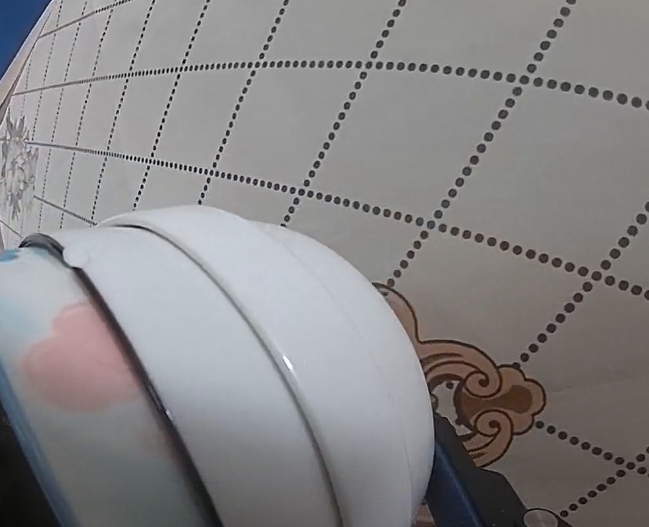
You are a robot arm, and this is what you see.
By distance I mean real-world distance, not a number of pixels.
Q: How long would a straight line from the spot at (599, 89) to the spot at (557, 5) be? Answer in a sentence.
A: Going straight from the spot at (599, 89) to the spot at (557, 5) covers 2.8 centimeters.
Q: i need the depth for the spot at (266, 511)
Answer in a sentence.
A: The spot at (266, 511) has a depth from the camera of 6.2 centimeters.
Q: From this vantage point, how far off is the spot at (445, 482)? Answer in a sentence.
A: The estimated depth of the spot at (445, 482) from the camera is 9.2 centimeters.
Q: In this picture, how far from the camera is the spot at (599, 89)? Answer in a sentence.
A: The spot at (599, 89) lies at roughly 11.4 centimeters from the camera.
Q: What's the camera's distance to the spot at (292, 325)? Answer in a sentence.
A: The distance from the camera to the spot at (292, 325) is 7.8 centimeters.
